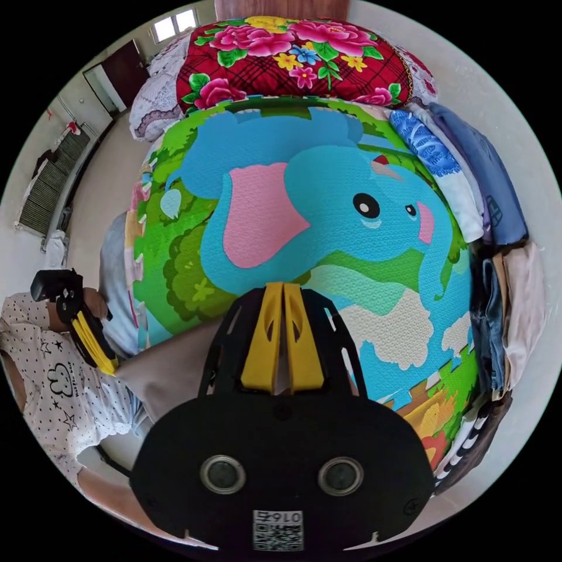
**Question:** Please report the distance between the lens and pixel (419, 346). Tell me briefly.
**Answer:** Maybe 223 millimeters.

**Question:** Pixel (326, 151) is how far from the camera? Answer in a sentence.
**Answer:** It's roughly 272 millimeters from the lens.

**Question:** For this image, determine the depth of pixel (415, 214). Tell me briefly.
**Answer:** Estimated at 259 millimeters.

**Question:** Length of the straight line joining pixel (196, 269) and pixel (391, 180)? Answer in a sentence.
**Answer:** That's roughly 430 millimeters.

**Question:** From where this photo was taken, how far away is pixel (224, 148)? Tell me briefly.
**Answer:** About 266 millimeters from the camera.

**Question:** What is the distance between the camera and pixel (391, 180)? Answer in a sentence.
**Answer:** I'd estimate 269 millimeters.

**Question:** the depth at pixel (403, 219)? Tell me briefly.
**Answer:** 256 millimeters, roughly.

